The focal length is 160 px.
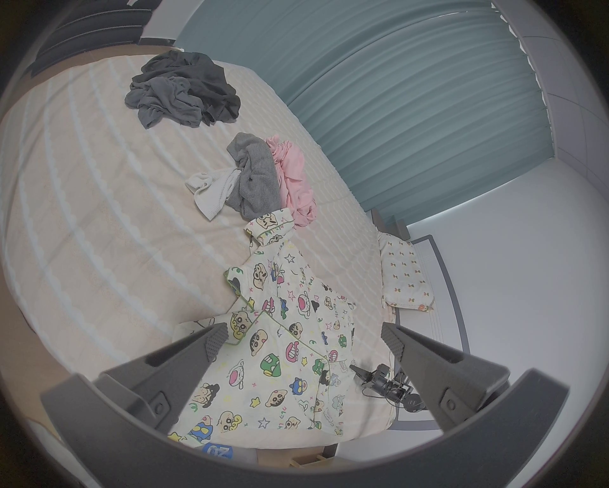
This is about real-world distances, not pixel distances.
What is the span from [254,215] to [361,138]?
1.364m

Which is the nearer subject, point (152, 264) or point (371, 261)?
point (152, 264)

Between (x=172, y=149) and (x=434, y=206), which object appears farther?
(x=434, y=206)

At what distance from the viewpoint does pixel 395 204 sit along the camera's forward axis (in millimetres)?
1601

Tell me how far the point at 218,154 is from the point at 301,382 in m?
0.615

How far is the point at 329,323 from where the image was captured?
1.550ft

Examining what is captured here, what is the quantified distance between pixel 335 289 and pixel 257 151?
49.0cm

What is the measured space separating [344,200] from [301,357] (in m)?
0.917

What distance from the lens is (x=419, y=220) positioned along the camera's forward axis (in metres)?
1.575

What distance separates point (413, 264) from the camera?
3.743ft

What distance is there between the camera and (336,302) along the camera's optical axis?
540 millimetres

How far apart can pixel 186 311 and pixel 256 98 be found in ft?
3.205

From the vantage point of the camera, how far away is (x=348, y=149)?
1.328 m

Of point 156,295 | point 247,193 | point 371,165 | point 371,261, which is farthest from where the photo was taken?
point 371,165

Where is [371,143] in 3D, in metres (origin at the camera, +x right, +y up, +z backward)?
(0.599, 0.877, -1.237)

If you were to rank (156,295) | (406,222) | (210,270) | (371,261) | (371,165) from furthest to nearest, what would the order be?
(406,222) → (371,165) → (371,261) → (210,270) → (156,295)

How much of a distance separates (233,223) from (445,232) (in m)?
1.721

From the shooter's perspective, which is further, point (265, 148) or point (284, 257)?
point (284, 257)

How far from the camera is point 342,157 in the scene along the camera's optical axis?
138.9cm

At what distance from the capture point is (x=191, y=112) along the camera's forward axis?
0.300 metres

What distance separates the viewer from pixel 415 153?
116.6 centimetres

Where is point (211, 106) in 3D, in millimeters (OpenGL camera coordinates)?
(-276, 411, -361)

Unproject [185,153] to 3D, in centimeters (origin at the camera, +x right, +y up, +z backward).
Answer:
(-27.4, 20.9, -30.1)
